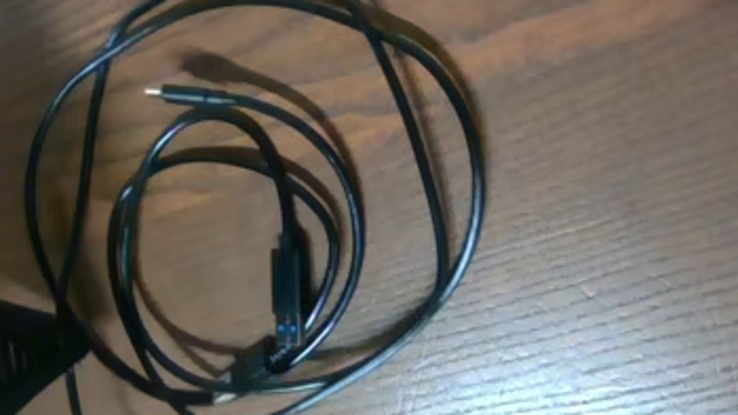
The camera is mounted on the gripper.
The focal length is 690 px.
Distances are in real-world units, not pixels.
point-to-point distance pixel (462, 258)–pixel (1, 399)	18.2 centimeters
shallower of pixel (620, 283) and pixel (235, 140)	Pixel (620, 283)
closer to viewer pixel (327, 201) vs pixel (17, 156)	Pixel (327, 201)
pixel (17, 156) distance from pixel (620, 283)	27.6 centimeters
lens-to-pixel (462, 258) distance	25.9 centimeters
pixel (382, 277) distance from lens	27.2 centimeters
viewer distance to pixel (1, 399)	25.2 centimeters
